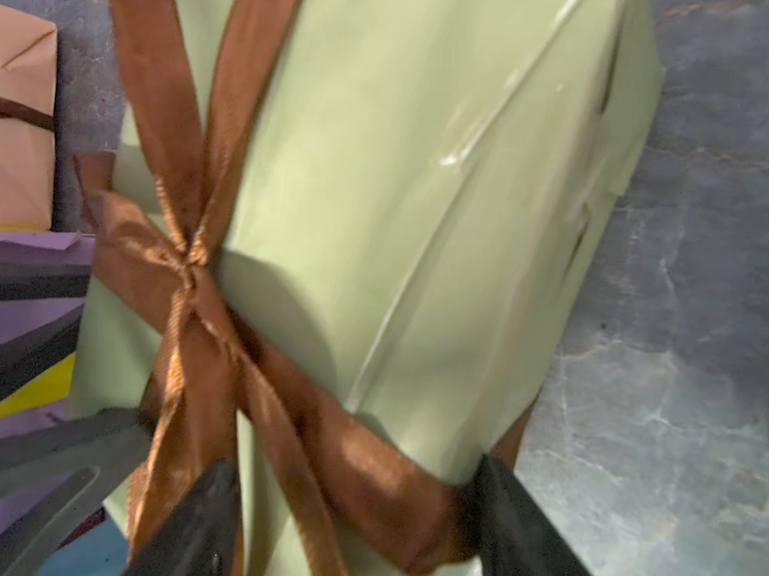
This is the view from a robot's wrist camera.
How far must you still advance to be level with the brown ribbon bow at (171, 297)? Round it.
3 cm
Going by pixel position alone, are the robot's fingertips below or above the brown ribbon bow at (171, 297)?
below
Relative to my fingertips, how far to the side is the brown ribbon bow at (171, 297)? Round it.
4 cm left
